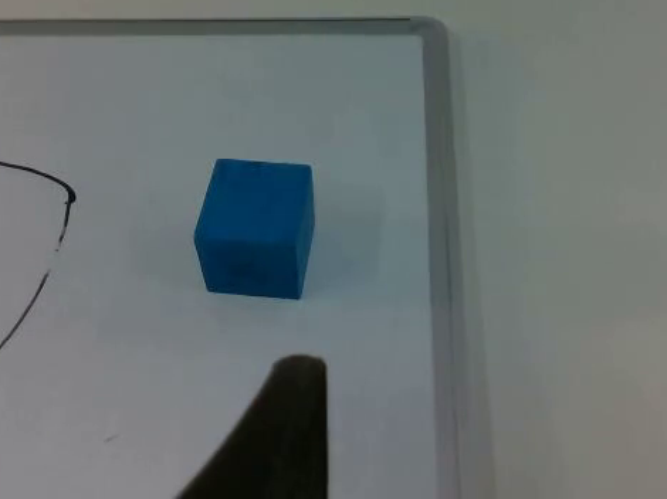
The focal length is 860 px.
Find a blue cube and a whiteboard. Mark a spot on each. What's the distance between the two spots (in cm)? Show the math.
Blue cube: at (256, 223), depth ≈ 41.0 cm
Whiteboard: at (127, 372), depth ≈ 41.9 cm
Offset in the image plane ≈ 9.6 cm
Depth offset = 41.9 - 41.0 = 0.9 cm
Total distance = √(offset in the image plane² + depth offset²) = √(9.6² + 0.9²) = 9.6 cm
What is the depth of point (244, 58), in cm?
56.6
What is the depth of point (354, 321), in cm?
43.4
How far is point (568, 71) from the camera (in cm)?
55.5
